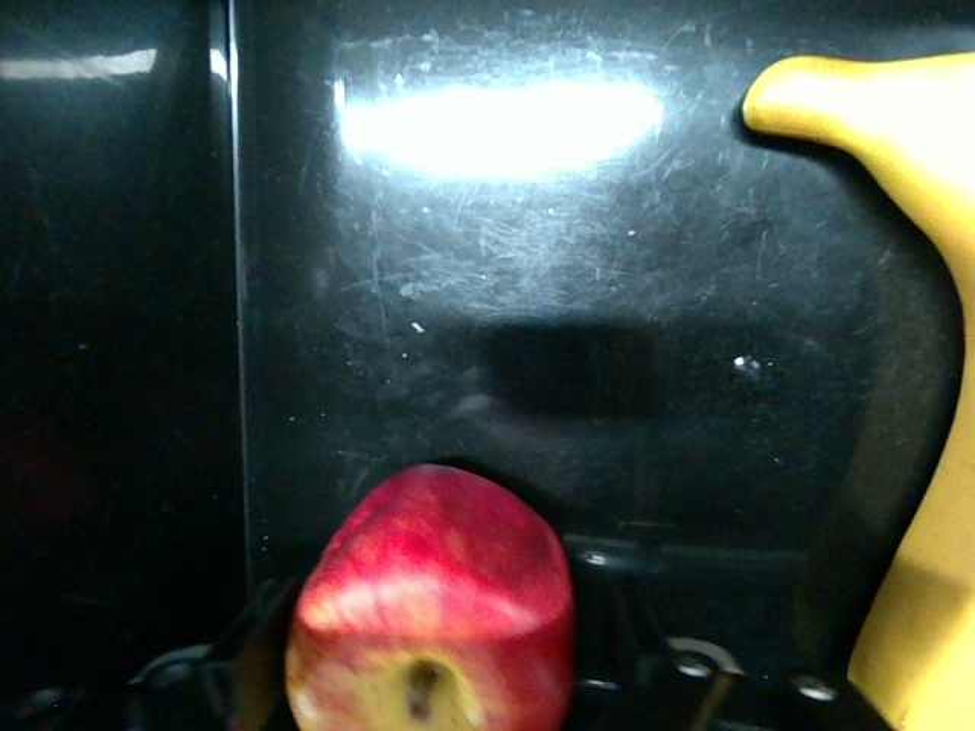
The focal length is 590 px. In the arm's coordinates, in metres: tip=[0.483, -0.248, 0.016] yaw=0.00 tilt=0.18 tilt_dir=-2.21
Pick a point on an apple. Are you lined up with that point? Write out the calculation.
Apple: at (434, 616)
Where the gripper would land: (455, 595)
Offset right in the picture ≈ 0.004 m
Offset up in the picture ≈ 0.024 m (measured parallel to the ground, though from here the point appears below the landing spot)
Picture right, in the arm's axes = (cos(yaw), sin(yaw)) = (cos(0.00), sin(0.00)) = (1.000, 0.000)
Picture up, in the arm's axes = (-sin(yaw), cos(yaw)) = (0.000, 1.000)
Move = offset right · picture right + offset up · picture up = 0.004 · (1.000, 0.000) + 0.024 · (0.000, 1.000) = (0.004, 0.024) m
Goal = tip + move = (0.483, -0.248) + (0.004, 0.024) = (0.487, -0.224) m
Length of the move = √(0.004² + 0.024²) = 0.024 m
Lined up (within 0.02 m)? 0.024 ≥ 0.02, so no
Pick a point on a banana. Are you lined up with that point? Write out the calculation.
Banana: at (902, 114)
Where the gripper would land: (455, 595)
Offset right in the picture ≈ 0.102 m
Offset up in the picture ≈ 0.122 m
Picture right, in the arm's axes = (cos(yaw), sin(yaw)) = (cos(0.00), sin(0.00)) = (1.000, 0.000)
Picture up, in the arm's axes = (-sin(yaw), cos(yaw)) = (0.000, 1.000)
Move = offset right · picture right + offset up · picture up = 0.102 · (1.000, 0.000) + 0.122 · (0.000, 1.000) = (0.102, 0.122) m
Goal = tip + move = (0.483, -0.248) + (0.102, 0.122) = (0.585, -0.126) m
Length of the move = √(0.102² + 0.122²) = 0.159 m
Lined up (within 0.02 m)? 0.159 ≥ 0.02, so no
